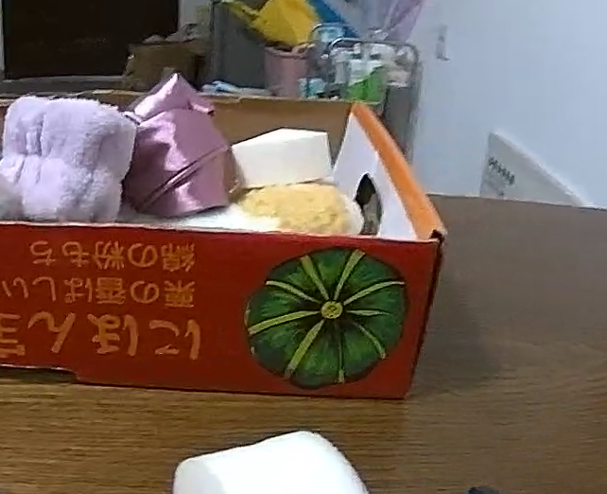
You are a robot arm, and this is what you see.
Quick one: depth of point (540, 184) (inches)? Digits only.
46.5

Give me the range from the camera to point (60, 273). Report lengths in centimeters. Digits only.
24.1

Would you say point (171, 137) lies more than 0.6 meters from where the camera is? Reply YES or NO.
NO.

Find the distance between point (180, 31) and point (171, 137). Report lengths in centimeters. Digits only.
442.7

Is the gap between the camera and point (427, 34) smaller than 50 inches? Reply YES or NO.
NO.

